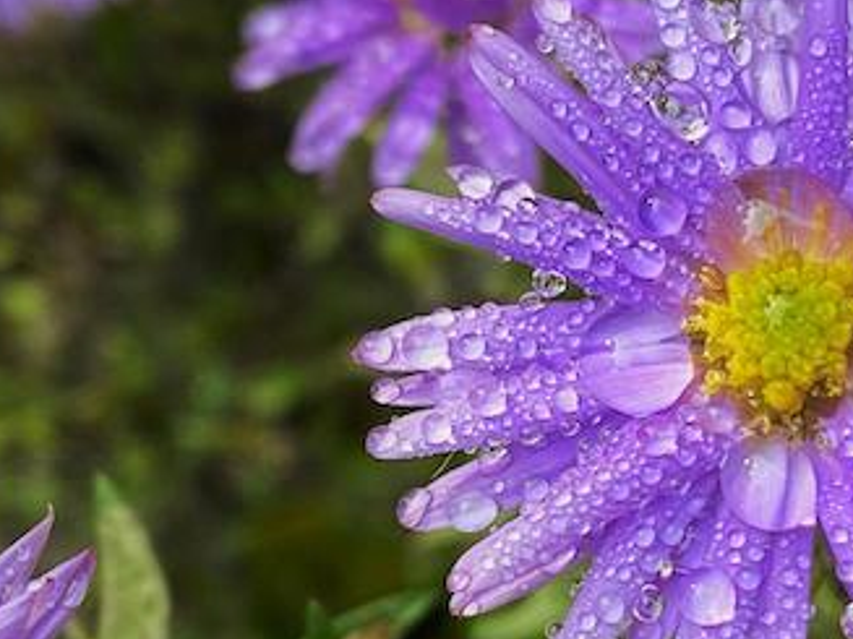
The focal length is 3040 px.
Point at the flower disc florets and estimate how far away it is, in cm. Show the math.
Pixel: (783, 303)
Edge pixels: (768, 431), (799, 176)
Apparent size = √((799 − 768)² + (431 − 176)²) = 257 px
Physical size ≈ 1.0 cm
Depth = focal length × physical size / apparent size = 3040 × 1.0 / 257 = 11.8 cm
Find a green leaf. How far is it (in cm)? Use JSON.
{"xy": [129, 590], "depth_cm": 13.7}
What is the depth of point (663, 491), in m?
0.116
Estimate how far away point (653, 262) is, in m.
0.118
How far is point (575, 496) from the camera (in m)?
0.114
